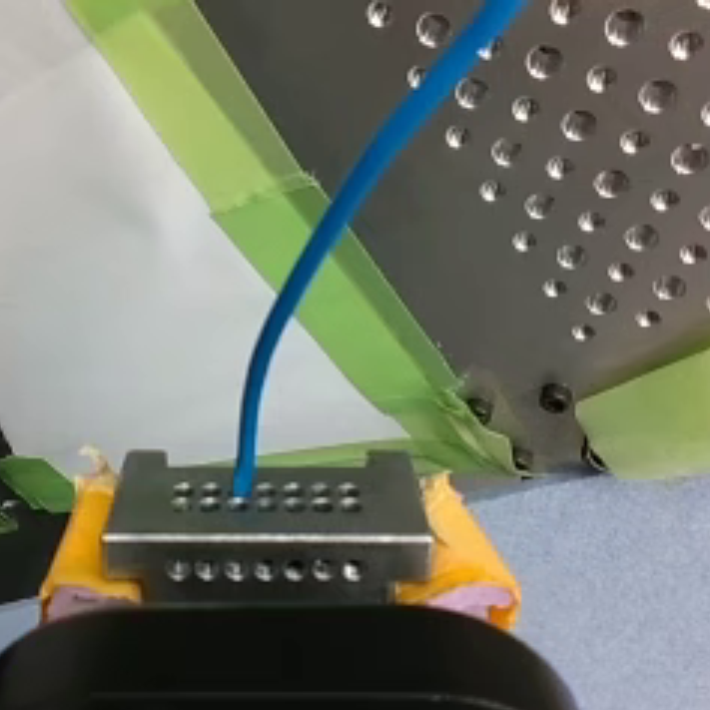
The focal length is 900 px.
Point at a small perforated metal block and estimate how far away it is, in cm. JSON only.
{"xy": [319, 540], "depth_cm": 11.2}
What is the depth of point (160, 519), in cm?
11.5
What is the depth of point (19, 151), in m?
0.328
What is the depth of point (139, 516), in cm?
11.5
